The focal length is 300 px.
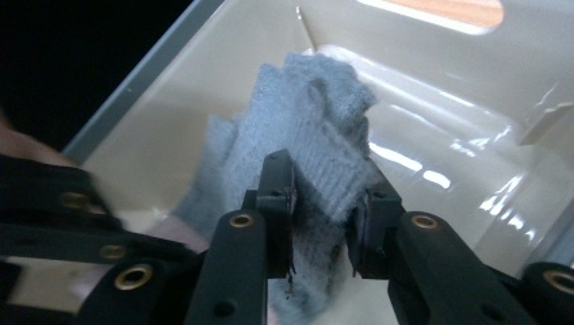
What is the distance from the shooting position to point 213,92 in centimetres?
20.5

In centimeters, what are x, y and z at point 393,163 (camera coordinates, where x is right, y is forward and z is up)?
(6.5, 17.8, -0.1)

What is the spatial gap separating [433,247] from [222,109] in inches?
7.29

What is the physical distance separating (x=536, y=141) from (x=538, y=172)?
16mm

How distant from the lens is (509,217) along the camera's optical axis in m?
0.149

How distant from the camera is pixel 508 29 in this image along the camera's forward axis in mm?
123

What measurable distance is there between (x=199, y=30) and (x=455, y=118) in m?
0.162

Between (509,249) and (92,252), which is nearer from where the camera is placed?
(92,252)

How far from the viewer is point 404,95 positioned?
19.2cm

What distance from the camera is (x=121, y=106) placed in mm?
169

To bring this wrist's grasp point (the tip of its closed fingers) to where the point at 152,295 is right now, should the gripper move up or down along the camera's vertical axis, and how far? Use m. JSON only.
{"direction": "down", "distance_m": 0.017}

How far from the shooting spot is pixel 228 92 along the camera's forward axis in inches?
8.45

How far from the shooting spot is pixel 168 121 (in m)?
0.193

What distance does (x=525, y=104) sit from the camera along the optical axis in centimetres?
14.4

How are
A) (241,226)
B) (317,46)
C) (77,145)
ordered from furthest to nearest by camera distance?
(317,46) → (77,145) → (241,226)

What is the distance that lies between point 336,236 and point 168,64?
0.475 ft

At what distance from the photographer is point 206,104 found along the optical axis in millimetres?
207

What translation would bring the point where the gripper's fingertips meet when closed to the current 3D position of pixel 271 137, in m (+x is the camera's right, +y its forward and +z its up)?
(-0.015, 0.016, 0.017)

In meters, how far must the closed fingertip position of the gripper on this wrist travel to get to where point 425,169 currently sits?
0.092

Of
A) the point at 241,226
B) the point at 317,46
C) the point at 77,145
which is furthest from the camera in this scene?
the point at 317,46

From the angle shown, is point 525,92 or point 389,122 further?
point 389,122

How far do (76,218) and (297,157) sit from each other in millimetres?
68

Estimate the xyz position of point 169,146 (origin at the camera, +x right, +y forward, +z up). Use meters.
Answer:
(-0.081, 0.203, 0.011)

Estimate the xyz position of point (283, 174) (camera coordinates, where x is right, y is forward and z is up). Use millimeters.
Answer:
(-1, 88, -4)

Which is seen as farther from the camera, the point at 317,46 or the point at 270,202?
the point at 317,46

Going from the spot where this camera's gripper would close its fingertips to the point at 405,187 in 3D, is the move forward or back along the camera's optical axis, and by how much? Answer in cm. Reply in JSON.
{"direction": "forward", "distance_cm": 5.8}

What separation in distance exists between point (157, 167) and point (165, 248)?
11.7cm
